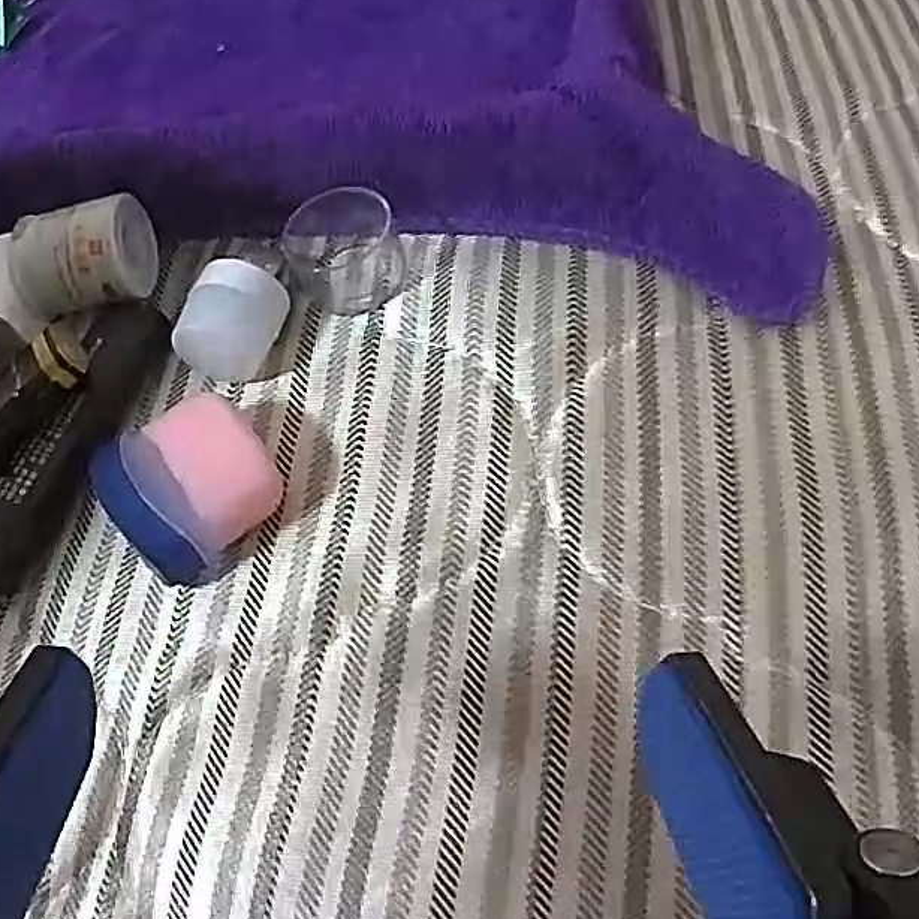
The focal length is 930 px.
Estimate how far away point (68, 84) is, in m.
0.315
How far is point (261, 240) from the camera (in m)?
0.245
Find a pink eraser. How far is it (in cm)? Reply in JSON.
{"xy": [211, 449], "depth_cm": 18.9}
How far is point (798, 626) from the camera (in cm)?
15.4
